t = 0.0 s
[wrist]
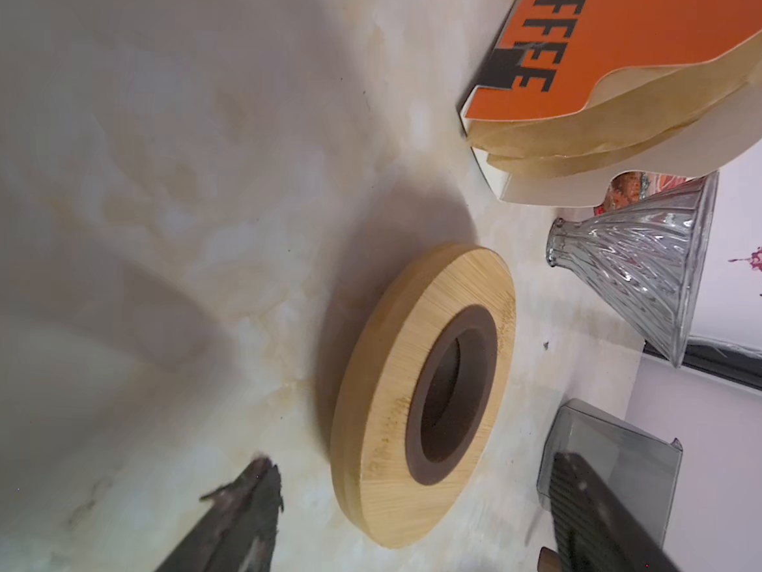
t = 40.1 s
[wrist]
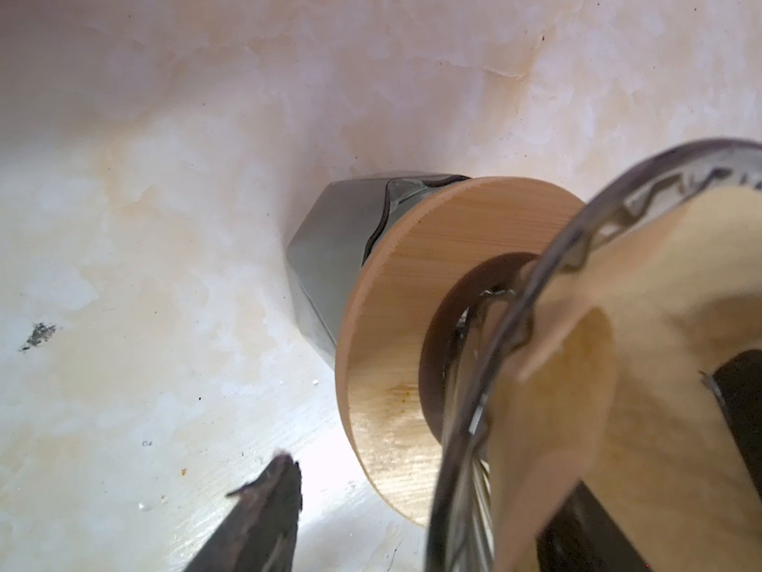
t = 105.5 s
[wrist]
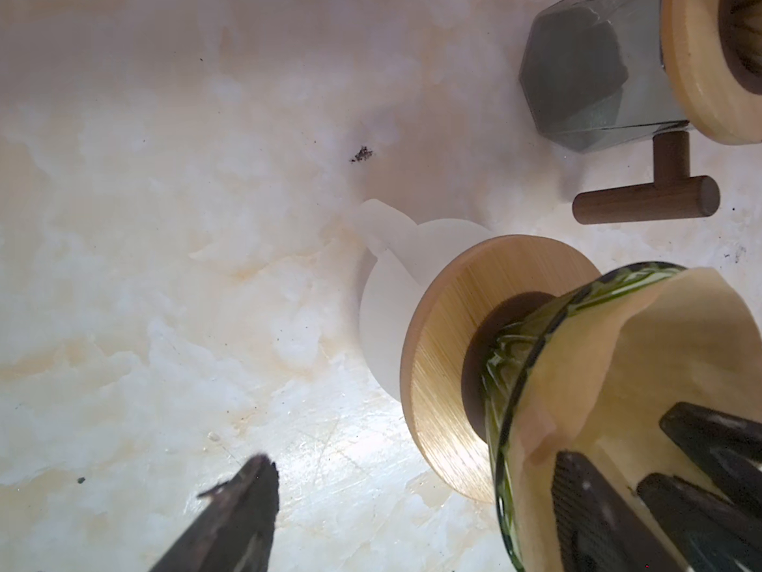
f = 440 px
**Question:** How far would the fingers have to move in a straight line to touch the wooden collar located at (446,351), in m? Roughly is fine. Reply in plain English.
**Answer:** Approximately 0.07 m.

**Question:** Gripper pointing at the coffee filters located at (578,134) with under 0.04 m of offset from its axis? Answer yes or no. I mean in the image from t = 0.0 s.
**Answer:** No.

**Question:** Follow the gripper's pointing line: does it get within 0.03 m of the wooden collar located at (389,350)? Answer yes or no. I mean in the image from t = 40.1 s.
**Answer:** Yes.

